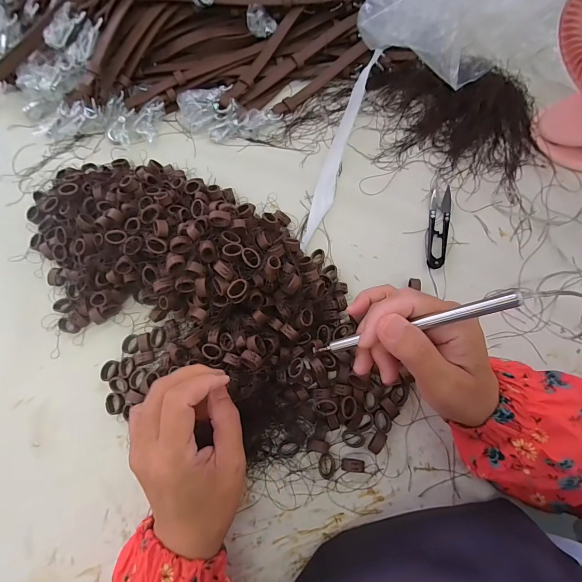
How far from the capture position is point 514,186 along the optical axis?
0.372 meters

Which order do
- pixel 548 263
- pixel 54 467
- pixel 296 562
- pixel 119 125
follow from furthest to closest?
pixel 119 125, pixel 548 263, pixel 54 467, pixel 296 562

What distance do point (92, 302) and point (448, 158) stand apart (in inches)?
17.18

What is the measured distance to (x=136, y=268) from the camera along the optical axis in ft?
1.055

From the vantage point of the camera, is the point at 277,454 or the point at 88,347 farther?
the point at 88,347

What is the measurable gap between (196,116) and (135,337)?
0.280 m

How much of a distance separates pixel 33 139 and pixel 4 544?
0.447 m

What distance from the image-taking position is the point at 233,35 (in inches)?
16.51

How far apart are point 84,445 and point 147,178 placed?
0.926 feet

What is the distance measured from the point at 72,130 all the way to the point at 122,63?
10.5 cm

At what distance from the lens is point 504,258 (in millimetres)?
354

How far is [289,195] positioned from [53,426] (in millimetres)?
351

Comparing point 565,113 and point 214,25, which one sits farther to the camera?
point 214,25

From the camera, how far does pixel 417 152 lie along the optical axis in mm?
394

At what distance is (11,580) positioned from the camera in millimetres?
278

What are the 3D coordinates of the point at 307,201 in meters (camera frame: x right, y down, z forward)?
(0.020, -0.107, 0.380)

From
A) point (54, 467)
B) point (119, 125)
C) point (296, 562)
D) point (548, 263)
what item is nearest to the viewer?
point (296, 562)

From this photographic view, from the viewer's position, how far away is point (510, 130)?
1.254 feet

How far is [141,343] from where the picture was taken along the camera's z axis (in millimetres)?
329

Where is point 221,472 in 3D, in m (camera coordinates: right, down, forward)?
(-0.048, 0.126, 0.222)

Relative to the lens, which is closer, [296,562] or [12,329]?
[296,562]

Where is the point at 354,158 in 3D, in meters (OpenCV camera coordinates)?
(0.078, -0.163, 0.393)

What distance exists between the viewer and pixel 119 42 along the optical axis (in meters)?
0.388
